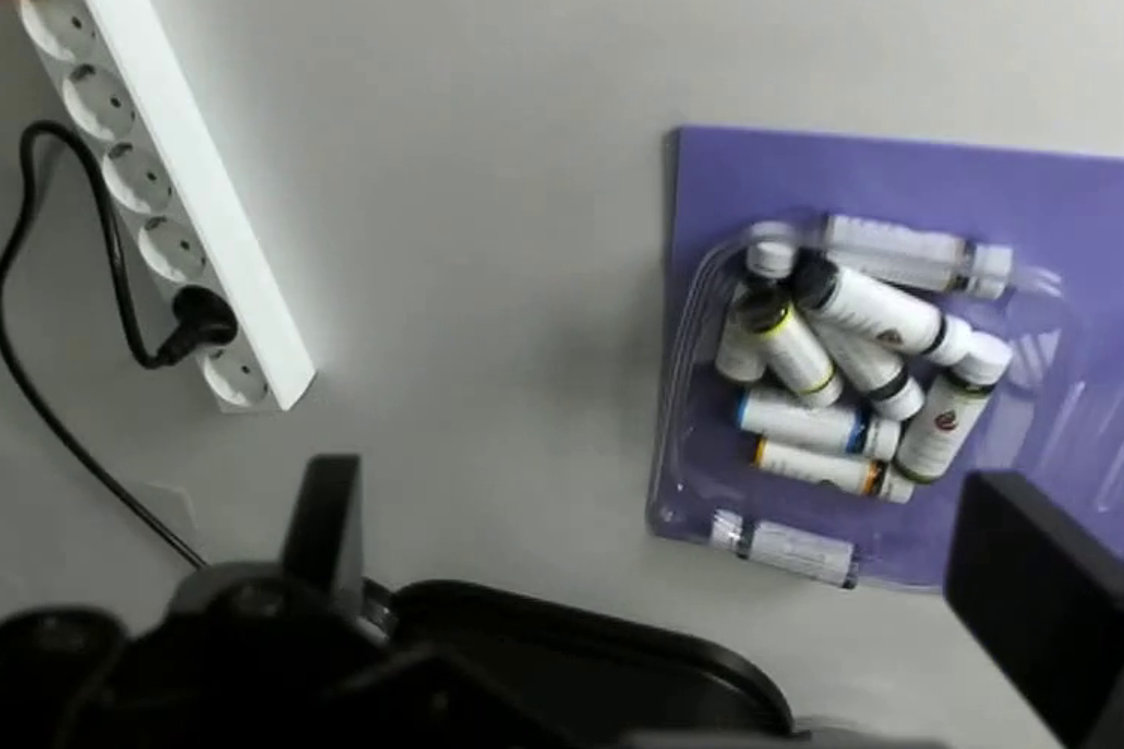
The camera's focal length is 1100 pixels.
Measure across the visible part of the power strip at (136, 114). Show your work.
Physical span ≈ 5.8 cm
Opposite edges: (88, 137), (190, 90)
Span in the image = sqrt((190 - 88)^2 + (137 - 90)^2) = 112 px
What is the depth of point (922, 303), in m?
0.480
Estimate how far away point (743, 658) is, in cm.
67.9
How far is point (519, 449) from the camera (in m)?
0.638
